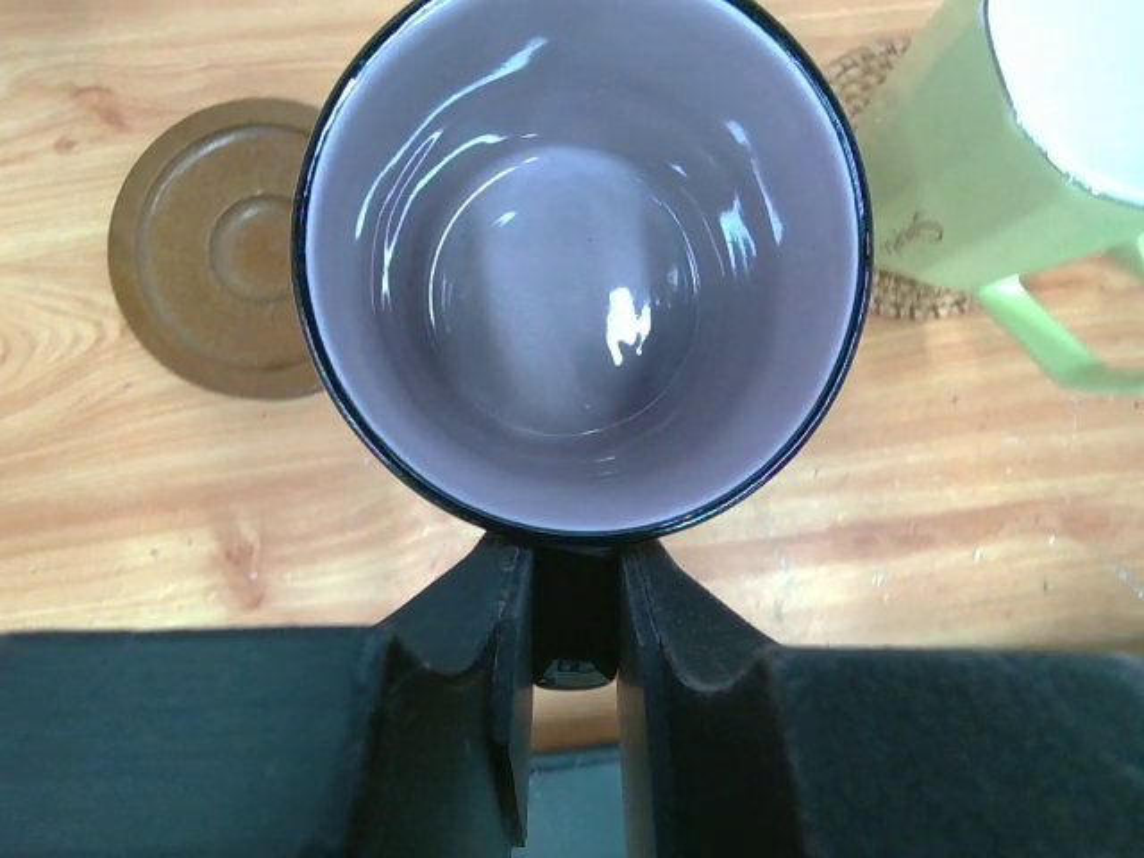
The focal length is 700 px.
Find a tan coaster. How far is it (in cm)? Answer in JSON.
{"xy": [204, 206], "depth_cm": 25.2}
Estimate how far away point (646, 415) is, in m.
0.137
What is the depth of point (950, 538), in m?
0.261
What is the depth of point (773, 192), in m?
0.117
